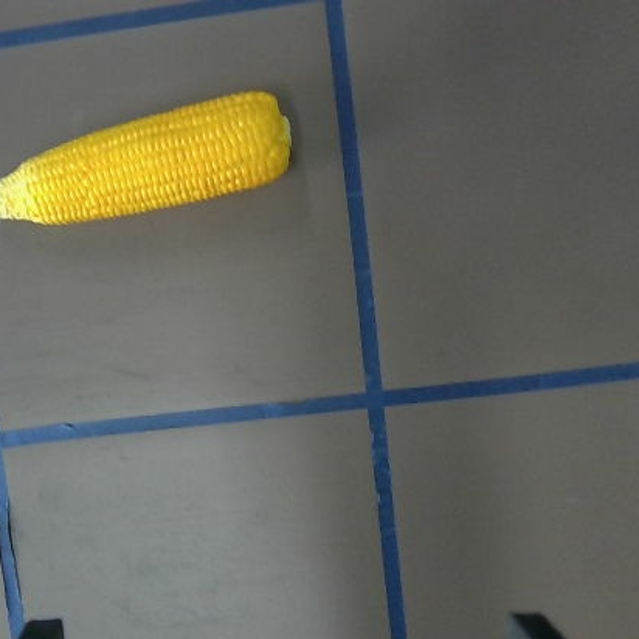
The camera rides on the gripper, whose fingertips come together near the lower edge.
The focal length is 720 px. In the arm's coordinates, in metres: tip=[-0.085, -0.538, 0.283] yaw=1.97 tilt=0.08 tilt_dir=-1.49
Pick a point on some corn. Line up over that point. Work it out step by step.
Corn: at (221, 146)
Going straight down, the gripper lands at: (279, 432)
Offset right in the image: about -0.031 m
Offset up in the image: about 0.161 m
Image right, in the arm's axes = (cos(yaw), sin(yaw)) = (cos(1.97), sin(1.97)) = (-0.389, 0.921)
Image up, in the arm's axes = (-sin(yaw), cos(yaw)) = (-0.921, -0.389)
Move = offset right * image right + offset up * image up = -0.031 * (-0.389, 0.921) + 0.161 * (-0.921, -0.389) = (-0.136, -0.091) m
Target = tip + move = (-0.085, -0.538) + (-0.136, -0.091) = (-0.221, -0.629) m
Length of the move = sqrt((-0.136)^2 + (-0.091)^2) = 0.164 m
Already lined up (within 0.02 m)? 0.164 >= 0.02, so no
